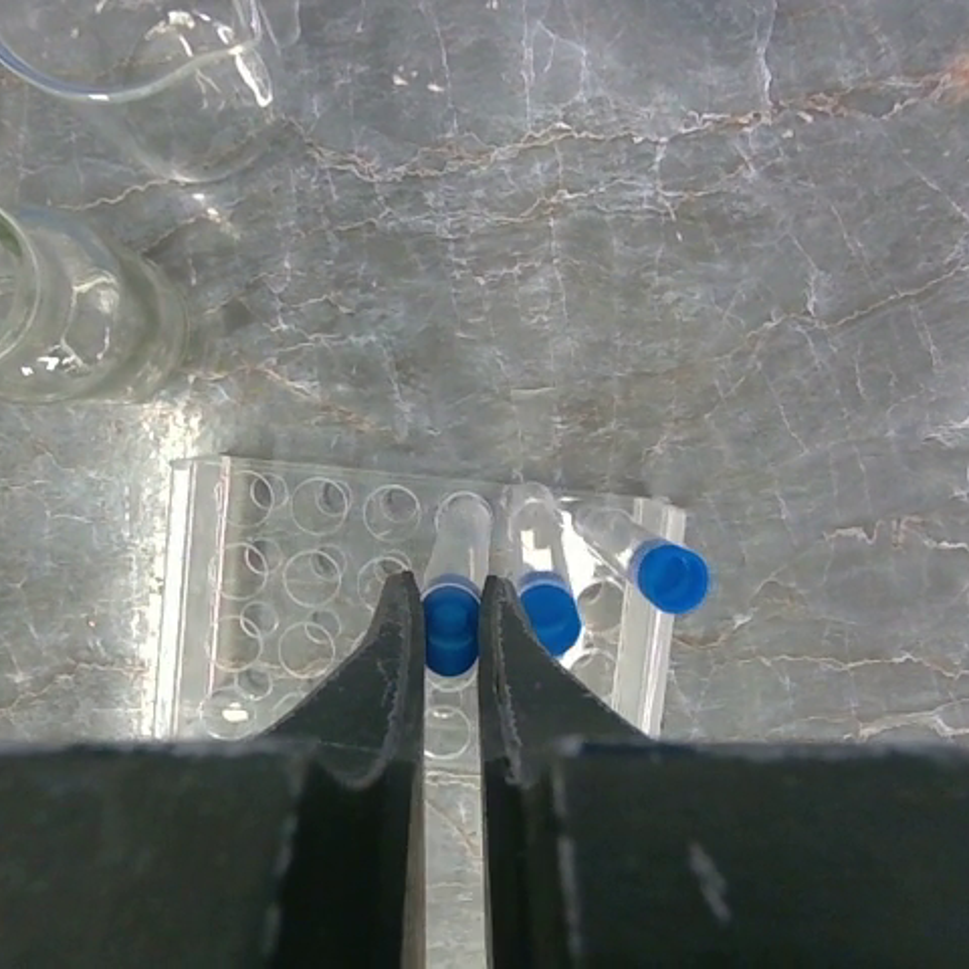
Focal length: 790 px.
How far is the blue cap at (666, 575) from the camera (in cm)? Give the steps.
Actual size ~ 1.5 cm
Endpoints: (635, 559), (705, 595)
Apparent size = sqrt((705 - 635)**2 + (595 - 559)**2) = 79 px
Distance = focal length * actual size / apparent size = 790 * 1.5 / 79 = 15.0 cm
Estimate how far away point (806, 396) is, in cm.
23.7
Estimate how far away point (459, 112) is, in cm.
22.8
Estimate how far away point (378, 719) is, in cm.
8.5
